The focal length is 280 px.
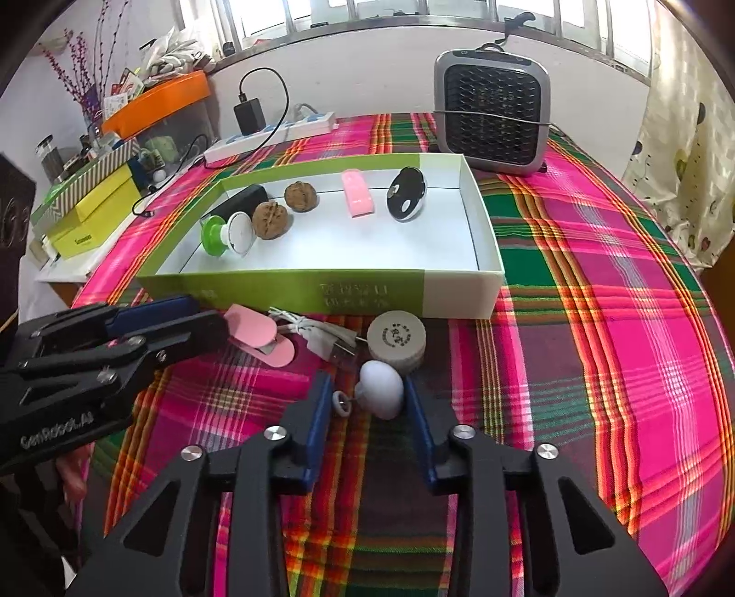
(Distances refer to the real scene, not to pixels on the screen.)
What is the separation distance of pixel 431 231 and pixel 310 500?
0.592ft

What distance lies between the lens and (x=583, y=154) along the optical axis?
303 millimetres

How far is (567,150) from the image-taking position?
12.10 inches

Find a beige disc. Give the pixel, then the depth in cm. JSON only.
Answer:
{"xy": [398, 340], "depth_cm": 12.3}

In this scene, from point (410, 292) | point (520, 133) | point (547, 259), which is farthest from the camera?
point (520, 133)

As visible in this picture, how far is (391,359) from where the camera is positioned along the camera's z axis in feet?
0.39

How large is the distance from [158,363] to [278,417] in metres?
0.06

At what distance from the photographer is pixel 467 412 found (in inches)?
4.53

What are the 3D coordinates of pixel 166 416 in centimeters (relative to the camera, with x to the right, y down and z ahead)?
(-11.8, 6.4, 12.8)

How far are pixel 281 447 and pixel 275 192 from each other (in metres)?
0.25

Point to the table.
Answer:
(620, 322)

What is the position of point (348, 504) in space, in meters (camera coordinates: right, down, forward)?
(-0.007, 0.081, 0.096)

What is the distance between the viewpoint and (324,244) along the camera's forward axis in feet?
0.66

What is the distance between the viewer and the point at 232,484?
0.06 meters

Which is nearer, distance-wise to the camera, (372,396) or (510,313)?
(372,396)

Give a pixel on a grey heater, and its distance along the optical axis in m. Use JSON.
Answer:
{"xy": [494, 115], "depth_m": 0.196}

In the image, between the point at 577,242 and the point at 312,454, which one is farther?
the point at 577,242

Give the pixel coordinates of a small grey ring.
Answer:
(341,403)

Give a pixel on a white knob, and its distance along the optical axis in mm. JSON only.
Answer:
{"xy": [381, 388], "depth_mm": 106}

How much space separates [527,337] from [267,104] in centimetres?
67.8

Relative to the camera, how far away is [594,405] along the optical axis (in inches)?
3.98

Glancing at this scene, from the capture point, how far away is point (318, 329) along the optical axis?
137 mm
